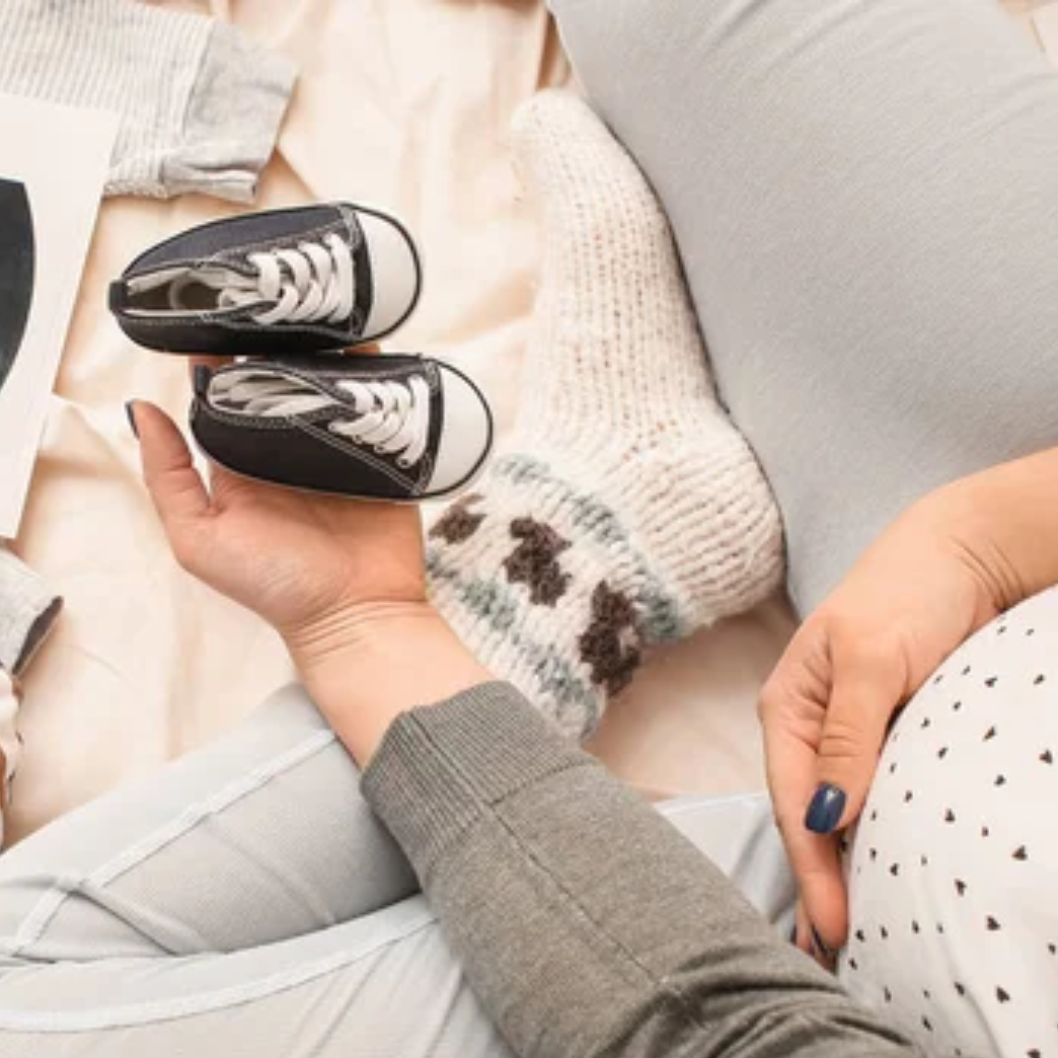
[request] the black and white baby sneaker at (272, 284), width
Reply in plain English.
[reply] 2.0 in, roughly.
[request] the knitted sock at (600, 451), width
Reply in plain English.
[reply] 3.9 in, roughly.
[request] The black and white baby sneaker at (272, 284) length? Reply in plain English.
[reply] About 4.4 in.
